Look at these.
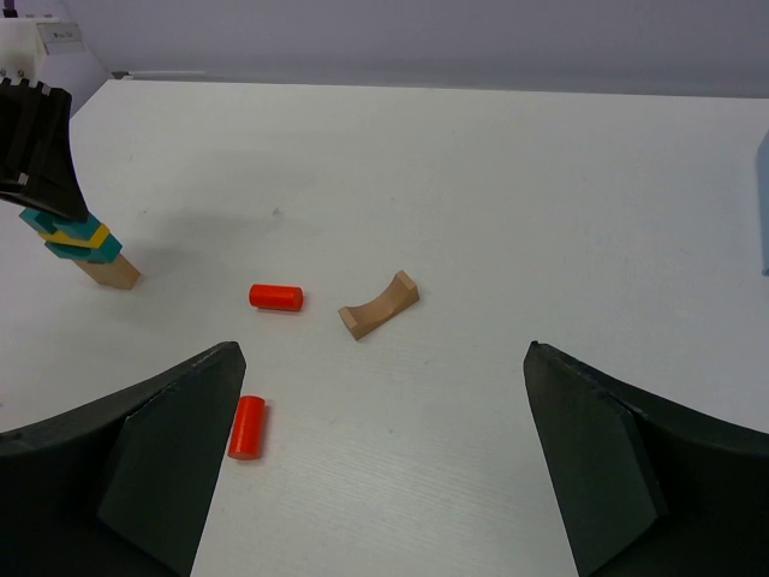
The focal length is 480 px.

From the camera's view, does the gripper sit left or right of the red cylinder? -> right
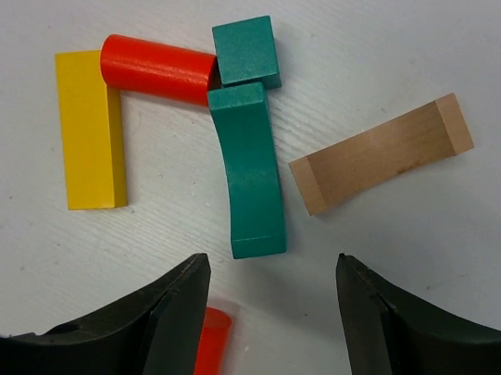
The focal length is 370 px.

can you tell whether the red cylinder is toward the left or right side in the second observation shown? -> left
